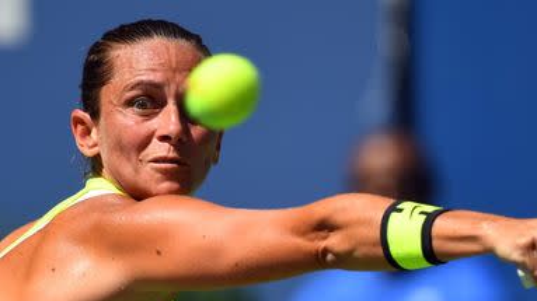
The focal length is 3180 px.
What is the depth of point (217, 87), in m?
7.395
